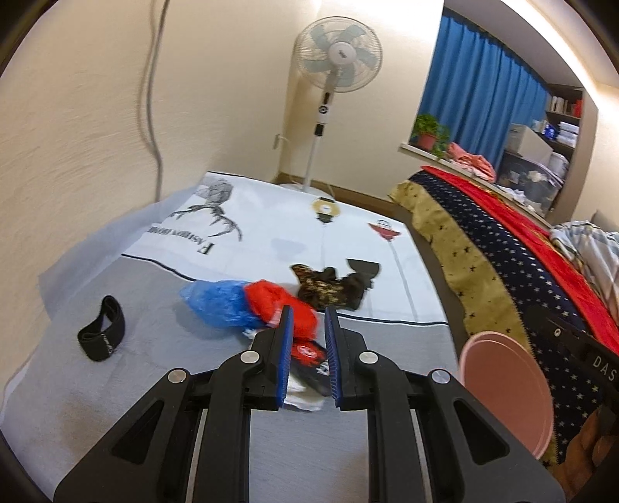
Prompt: Which of the spot at pixel (114, 296) and the spot at pixel (160, 178) is the camera farther from?
Response: Measured from the camera, the farther of the spot at pixel (114, 296) and the spot at pixel (160, 178) is the spot at pixel (160, 178).

Prompt: distance the spot at pixel (436, 198) and the spot at pixel (114, 296)
Response: In the real scene, the spot at pixel (436, 198) and the spot at pixel (114, 296) are separated by 943 mm, point to point.

Prompt: Could you work out the distance between the spot at pixel (309, 106) and the spot at pixel (185, 362)?
Response: Straight-line distance, the spot at pixel (309, 106) to the spot at pixel (185, 362): 1493 mm.

Prompt: Compute the norm of the vector from the spot at pixel (160, 178) to the spot at pixel (493, 130).
Response: From the spot at pixel (160, 178) to the spot at pixel (493, 130) it is 2725 mm.

Prompt: what is distance of the spot at pixel (309, 106) to the camera
Response: In camera coordinates, the spot at pixel (309, 106) has a depth of 1279 mm.

Prompt: So which is further, the spot at pixel (288, 249) or the spot at pixel (436, 198)?
Response: Checking the spot at pixel (288, 249) against the spot at pixel (436, 198), the farther from the camera turns out to be the spot at pixel (436, 198).

Prompt: Is the separation between the spot at pixel (493, 130) and the camera under 1000 mm? Answer yes or no.
Response: no

Prompt: How far away from the viewer does the spot at pixel (185, 362) sit?
Response: The camera depth at the spot at pixel (185, 362) is 180 mm.

